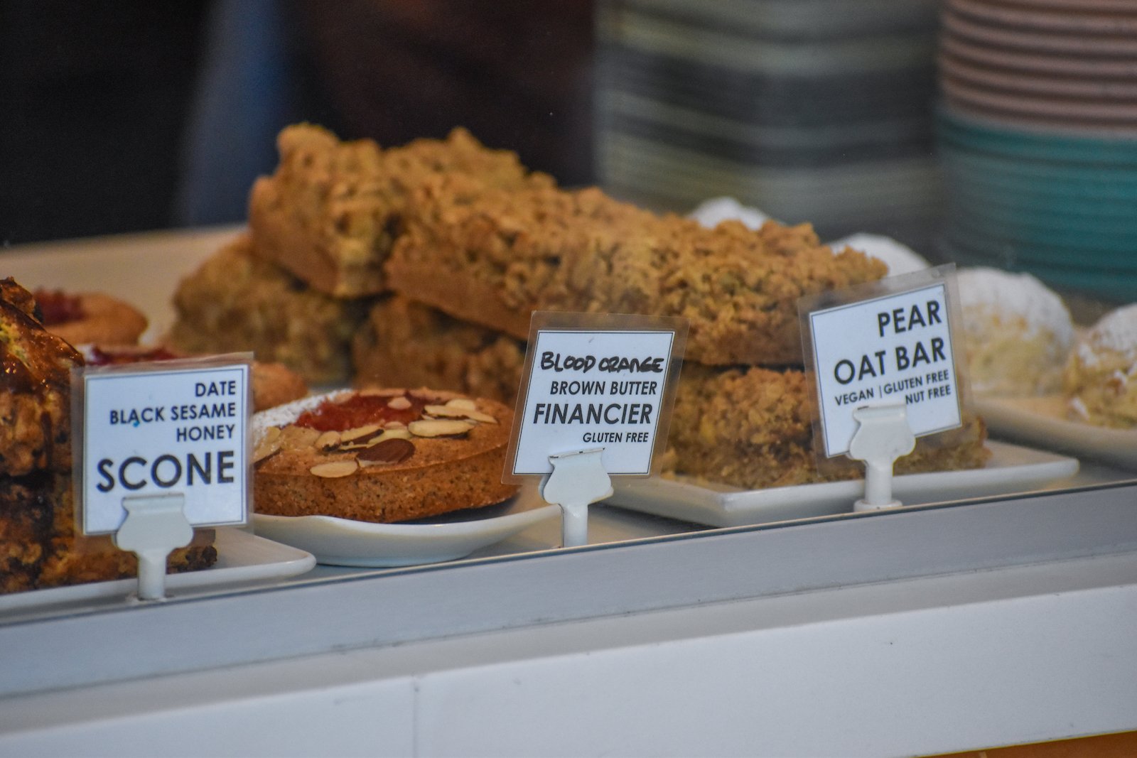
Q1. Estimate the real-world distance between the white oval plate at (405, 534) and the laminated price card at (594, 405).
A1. Best guess: 3.2in.

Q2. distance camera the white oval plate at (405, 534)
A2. 30.1in.

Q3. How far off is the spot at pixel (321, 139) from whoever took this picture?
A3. I'd estimate 42.6in.

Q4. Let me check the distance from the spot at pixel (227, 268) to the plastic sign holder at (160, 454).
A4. My estimate is 15.7in.

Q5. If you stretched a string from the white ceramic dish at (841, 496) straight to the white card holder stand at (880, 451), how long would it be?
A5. Close to 1.0in.

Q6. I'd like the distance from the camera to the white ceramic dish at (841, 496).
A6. The white ceramic dish at (841, 496) sits about 32.7in away.

